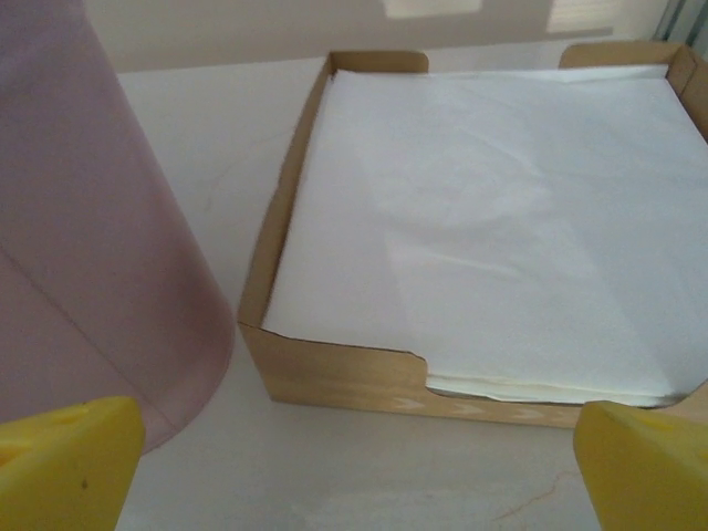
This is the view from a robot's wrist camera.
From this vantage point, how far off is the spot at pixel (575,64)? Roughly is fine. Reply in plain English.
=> Looking through the camera, the spot at pixel (575,64) is about 262 mm away.
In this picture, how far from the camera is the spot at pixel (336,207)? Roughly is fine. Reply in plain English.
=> From where the picture was taken, the spot at pixel (336,207) is about 198 mm away.
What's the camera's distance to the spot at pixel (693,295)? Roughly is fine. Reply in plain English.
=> By my estimate, the spot at pixel (693,295) is 161 mm from the camera.
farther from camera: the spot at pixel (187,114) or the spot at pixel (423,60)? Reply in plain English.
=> For the spot at pixel (187,114) versus the spot at pixel (423,60), the deeper object is the spot at pixel (187,114).
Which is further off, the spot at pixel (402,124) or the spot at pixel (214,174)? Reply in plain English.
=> Of the spot at pixel (402,124) and the spot at pixel (214,174), the one with the larger depth is the spot at pixel (214,174).
